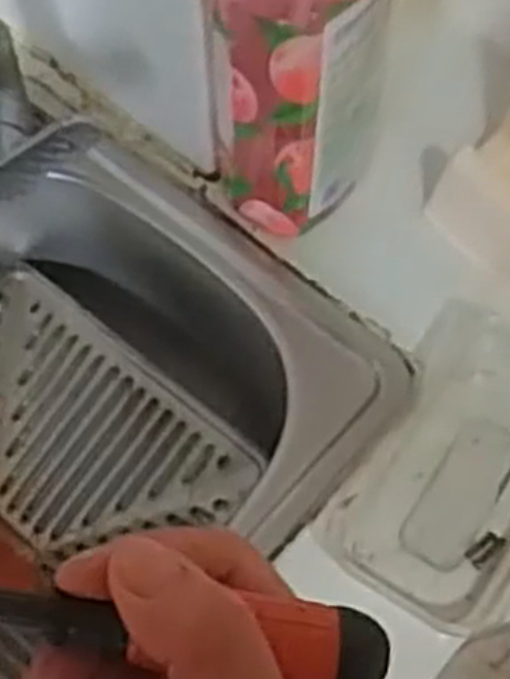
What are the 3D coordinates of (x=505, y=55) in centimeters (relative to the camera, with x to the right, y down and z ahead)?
(17.2, -19.4, 78.1)

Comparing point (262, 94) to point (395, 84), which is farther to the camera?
point (395, 84)

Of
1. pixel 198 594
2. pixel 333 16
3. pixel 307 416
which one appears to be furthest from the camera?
pixel 307 416

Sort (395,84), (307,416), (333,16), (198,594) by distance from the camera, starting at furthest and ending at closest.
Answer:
(395,84), (307,416), (333,16), (198,594)

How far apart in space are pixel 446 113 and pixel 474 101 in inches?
0.82

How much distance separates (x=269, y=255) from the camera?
0.730m

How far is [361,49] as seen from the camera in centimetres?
61.0

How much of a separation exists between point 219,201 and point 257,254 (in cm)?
4.8

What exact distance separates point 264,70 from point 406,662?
0.338 m

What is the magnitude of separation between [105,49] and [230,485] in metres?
0.303

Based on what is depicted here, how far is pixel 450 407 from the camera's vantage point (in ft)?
2.218

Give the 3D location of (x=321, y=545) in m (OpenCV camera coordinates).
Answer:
(0.039, 0.123, 0.640)

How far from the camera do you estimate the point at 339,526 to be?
0.643 metres

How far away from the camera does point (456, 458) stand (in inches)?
26.21

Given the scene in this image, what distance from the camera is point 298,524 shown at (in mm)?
647

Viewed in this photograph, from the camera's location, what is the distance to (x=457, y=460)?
664 mm

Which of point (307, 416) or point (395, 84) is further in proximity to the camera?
point (395, 84)

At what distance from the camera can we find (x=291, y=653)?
0.290m

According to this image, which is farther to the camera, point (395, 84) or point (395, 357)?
point (395, 84)

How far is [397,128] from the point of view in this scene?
0.807m

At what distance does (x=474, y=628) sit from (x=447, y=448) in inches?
4.40

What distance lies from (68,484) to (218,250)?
8.33 inches

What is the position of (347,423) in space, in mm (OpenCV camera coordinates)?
(57, 52, 666)
